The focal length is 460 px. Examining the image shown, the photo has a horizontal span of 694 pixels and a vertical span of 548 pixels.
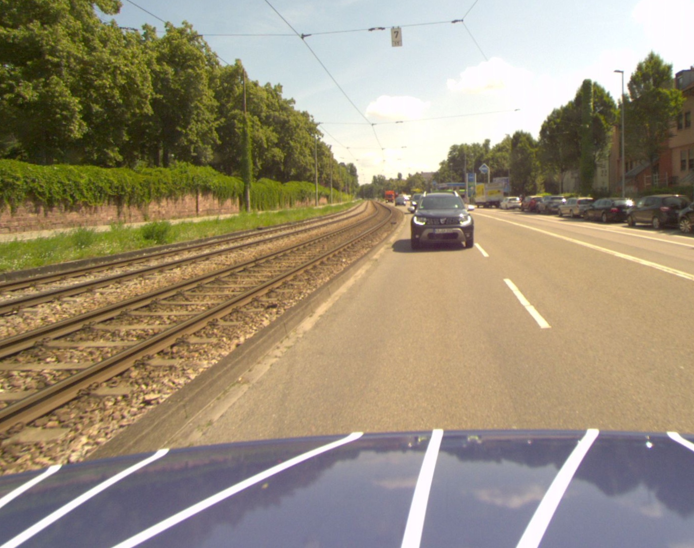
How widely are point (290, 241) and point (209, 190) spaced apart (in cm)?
1955

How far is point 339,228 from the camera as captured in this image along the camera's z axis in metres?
24.5

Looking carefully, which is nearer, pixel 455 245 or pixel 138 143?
pixel 455 245

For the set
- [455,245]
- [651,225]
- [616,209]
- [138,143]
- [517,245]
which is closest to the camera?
[517,245]

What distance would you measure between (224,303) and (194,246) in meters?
8.93

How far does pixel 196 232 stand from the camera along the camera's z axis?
19016 millimetres

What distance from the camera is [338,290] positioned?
27.1 feet

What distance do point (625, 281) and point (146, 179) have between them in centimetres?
2604

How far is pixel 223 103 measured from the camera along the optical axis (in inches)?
1916

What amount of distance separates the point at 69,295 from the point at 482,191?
58513mm

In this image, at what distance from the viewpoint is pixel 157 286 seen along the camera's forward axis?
384 inches

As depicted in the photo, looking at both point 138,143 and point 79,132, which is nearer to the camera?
point 79,132

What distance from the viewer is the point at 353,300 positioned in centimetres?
770

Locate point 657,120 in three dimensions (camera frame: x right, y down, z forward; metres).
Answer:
(20.28, -9.80, 25.53)

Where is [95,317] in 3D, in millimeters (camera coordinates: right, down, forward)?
(-3509, 542, 7724)

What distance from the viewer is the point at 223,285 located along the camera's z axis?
31.9ft

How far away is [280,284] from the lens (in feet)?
27.9

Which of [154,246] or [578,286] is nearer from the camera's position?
[578,286]

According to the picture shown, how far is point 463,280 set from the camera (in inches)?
345

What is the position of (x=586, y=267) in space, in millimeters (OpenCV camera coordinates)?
(5121, -75, 9039)

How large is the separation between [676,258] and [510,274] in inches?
187

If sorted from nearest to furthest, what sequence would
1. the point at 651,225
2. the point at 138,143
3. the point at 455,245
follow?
the point at 455,245 → the point at 651,225 → the point at 138,143

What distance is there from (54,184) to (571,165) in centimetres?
4272
